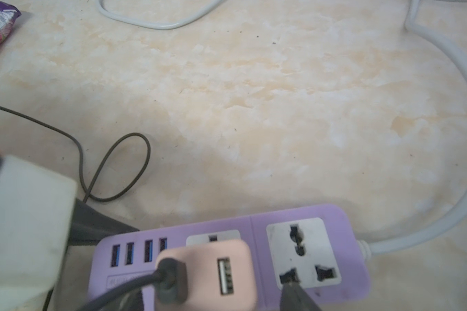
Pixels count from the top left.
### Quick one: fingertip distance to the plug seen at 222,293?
Around 1.1 centimetres.

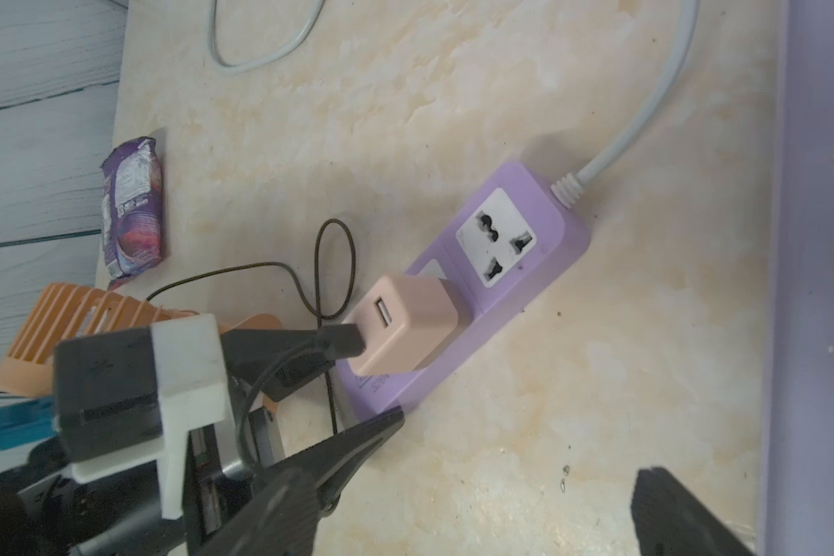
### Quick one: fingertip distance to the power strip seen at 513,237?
Around 10.3 centimetres.

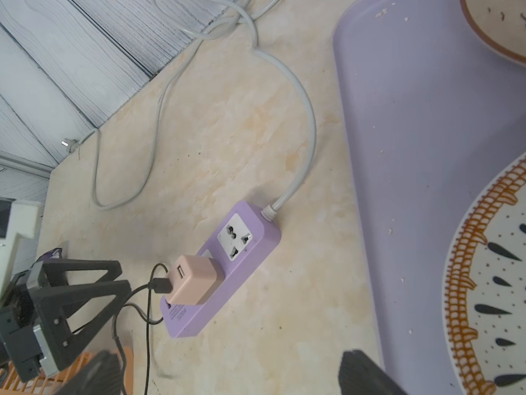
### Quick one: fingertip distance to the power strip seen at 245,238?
Around 16.8 centimetres.

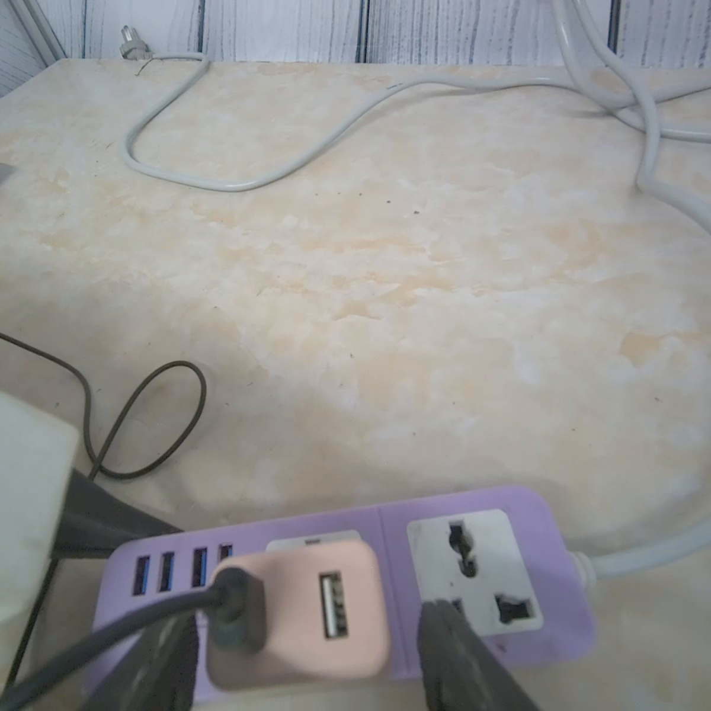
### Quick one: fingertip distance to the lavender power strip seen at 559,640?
Around 7.3 centimetres.

